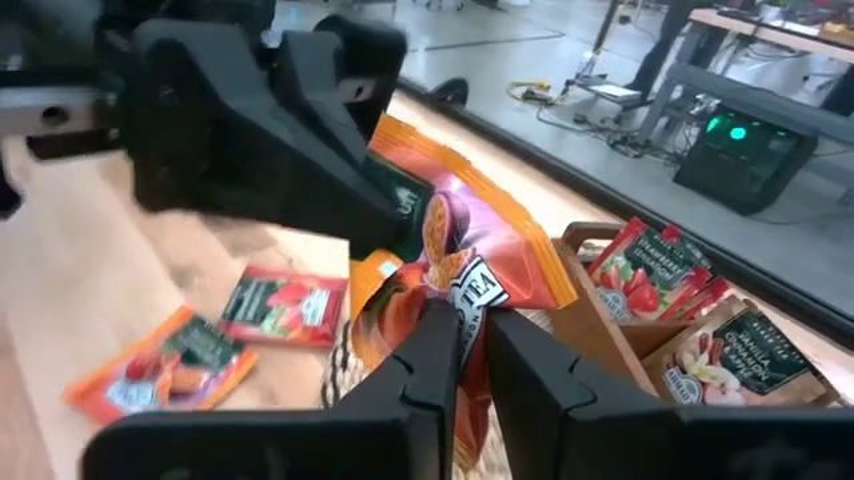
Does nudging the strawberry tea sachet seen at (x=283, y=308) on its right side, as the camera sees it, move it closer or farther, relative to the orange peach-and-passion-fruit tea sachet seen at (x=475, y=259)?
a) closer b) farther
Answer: b
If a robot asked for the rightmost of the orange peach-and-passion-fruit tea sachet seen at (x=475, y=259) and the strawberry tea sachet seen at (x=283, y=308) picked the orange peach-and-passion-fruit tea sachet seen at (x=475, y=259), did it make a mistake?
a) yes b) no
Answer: b
